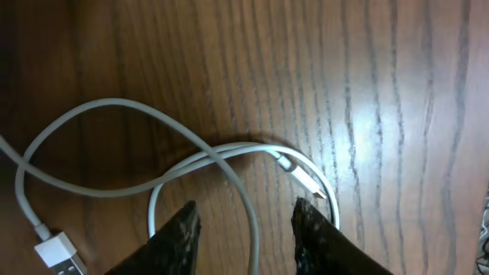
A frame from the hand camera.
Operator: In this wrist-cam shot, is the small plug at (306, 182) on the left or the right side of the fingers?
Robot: right
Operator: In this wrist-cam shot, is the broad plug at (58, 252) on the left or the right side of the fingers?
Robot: left
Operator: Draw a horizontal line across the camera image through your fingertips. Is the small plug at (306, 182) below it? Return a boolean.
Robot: False
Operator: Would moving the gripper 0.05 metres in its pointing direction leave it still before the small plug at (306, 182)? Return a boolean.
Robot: False
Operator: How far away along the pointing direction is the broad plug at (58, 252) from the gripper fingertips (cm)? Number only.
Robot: 1.8
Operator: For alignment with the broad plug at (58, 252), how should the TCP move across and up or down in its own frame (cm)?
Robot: left: 9.5 and down: 3.6
